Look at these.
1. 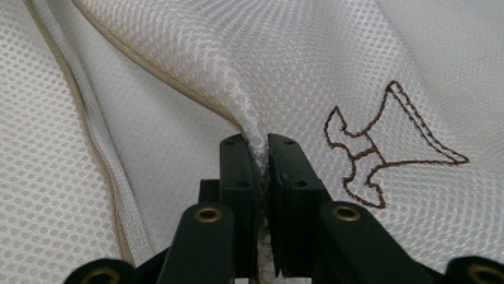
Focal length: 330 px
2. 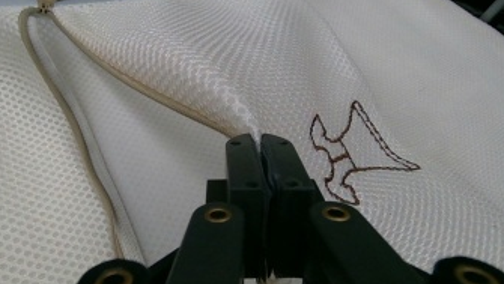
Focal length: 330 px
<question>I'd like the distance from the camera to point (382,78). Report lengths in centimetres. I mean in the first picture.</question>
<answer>approx. 20.7 cm</answer>
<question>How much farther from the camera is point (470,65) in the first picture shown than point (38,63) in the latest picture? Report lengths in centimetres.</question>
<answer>6.5 cm</answer>
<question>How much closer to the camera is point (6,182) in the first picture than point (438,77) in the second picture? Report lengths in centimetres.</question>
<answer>17.5 cm</answer>
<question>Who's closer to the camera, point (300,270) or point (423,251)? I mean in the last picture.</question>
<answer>point (300,270)</answer>
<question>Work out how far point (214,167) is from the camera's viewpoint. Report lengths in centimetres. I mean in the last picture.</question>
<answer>approx. 16.3 cm</answer>
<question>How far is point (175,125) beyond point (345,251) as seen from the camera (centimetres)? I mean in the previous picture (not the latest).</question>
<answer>approx. 9.9 cm</answer>
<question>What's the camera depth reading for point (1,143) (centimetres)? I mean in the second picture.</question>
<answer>approx. 15.8 cm</answer>
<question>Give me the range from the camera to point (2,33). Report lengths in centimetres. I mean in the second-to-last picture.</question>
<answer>approx. 15.9 cm</answer>
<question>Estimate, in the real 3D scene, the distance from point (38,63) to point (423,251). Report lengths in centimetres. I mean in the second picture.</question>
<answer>approx. 23.5 cm</answer>
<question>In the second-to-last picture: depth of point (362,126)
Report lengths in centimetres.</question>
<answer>approx. 19.1 cm</answer>
